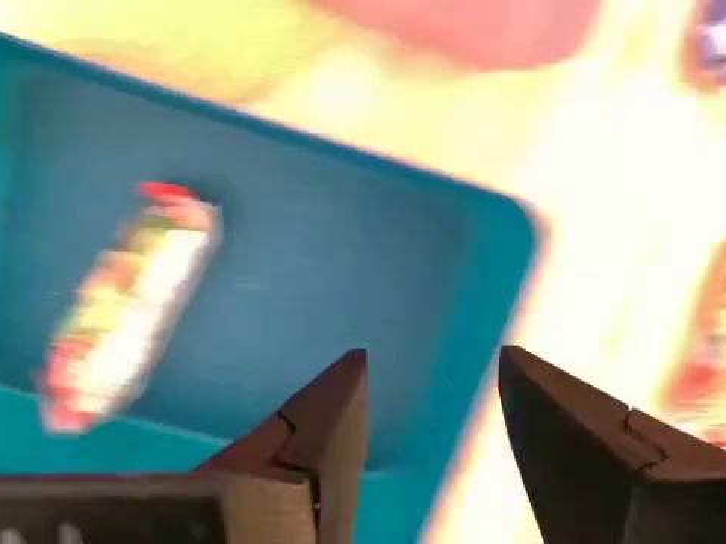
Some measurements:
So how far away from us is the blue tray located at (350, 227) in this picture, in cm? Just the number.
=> 25.3
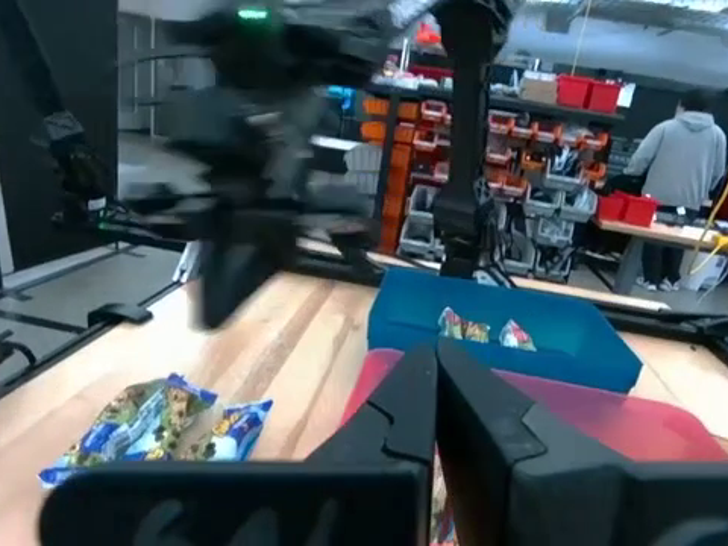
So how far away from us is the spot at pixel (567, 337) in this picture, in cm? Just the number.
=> 57.1
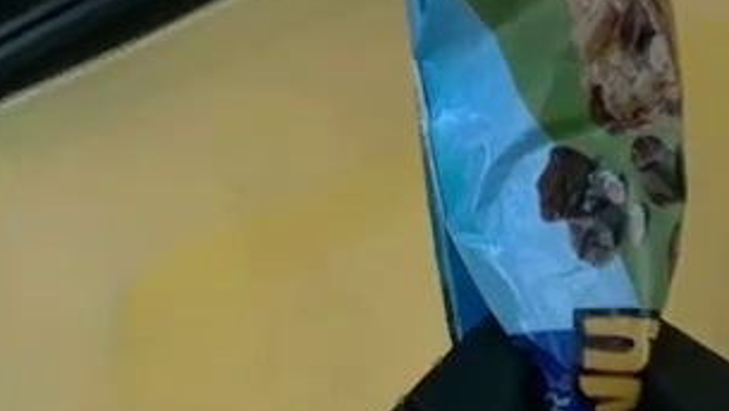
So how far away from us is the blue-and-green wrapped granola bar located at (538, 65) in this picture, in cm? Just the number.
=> 9.7
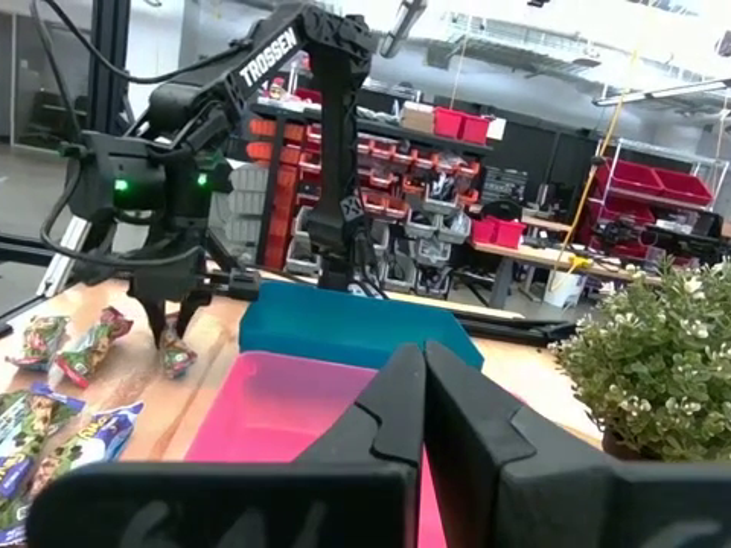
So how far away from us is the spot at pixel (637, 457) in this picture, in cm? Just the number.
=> 33.7
